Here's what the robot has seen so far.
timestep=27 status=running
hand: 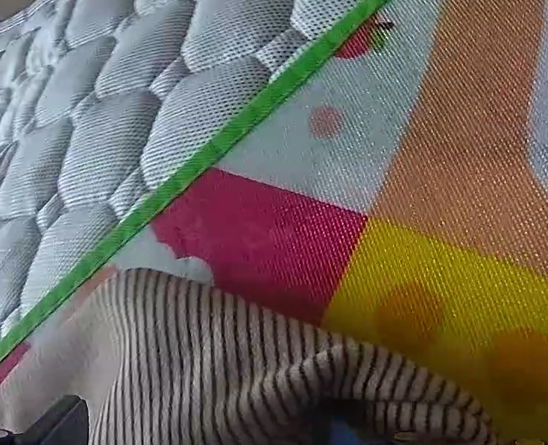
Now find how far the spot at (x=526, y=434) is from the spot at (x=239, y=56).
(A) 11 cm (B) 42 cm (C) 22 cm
(C) 22 cm
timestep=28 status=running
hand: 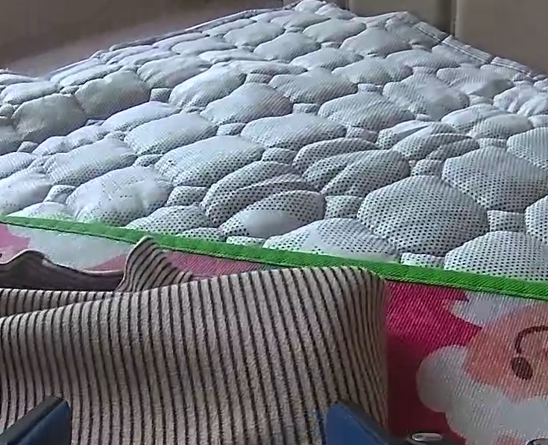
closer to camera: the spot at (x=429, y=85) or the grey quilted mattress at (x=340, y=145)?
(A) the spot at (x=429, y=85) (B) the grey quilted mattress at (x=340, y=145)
(B) the grey quilted mattress at (x=340, y=145)
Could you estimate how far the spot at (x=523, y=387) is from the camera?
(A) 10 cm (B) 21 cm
(B) 21 cm
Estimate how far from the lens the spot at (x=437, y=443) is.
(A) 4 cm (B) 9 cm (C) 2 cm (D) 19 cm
(B) 9 cm
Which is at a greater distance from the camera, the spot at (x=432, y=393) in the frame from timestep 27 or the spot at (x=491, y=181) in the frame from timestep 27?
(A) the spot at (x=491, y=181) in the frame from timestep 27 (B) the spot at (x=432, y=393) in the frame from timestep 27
(A) the spot at (x=491, y=181) in the frame from timestep 27
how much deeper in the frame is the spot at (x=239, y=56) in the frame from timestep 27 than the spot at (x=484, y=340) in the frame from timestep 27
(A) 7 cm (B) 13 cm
(B) 13 cm
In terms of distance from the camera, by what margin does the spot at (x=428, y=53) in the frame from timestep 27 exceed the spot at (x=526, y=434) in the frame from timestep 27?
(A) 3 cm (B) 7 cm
(B) 7 cm
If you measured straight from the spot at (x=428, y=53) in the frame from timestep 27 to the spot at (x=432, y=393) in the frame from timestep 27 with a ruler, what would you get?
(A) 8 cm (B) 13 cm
(B) 13 cm
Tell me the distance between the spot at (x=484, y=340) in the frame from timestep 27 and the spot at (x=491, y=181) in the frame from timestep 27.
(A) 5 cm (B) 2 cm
(A) 5 cm
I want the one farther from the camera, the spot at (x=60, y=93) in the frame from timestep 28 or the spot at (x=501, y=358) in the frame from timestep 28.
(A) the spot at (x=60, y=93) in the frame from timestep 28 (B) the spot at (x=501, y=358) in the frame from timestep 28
(A) the spot at (x=60, y=93) in the frame from timestep 28
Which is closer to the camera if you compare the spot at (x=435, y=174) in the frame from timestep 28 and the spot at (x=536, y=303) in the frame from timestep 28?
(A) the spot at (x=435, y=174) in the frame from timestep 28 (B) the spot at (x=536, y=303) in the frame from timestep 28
(B) the spot at (x=536, y=303) in the frame from timestep 28
